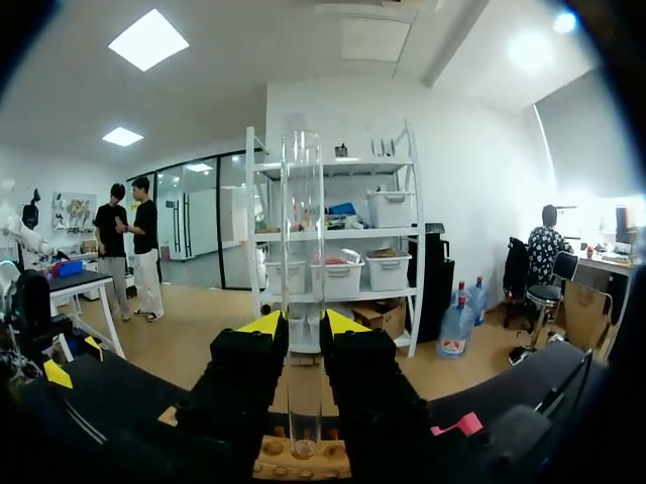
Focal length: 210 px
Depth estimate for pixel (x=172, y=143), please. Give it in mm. 3105
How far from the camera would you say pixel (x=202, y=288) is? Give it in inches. 131.4
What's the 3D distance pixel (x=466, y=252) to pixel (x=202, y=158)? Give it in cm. 414.0
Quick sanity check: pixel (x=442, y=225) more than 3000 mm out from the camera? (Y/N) N
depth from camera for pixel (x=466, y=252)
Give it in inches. 64.7
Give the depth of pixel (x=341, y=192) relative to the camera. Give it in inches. 70.2
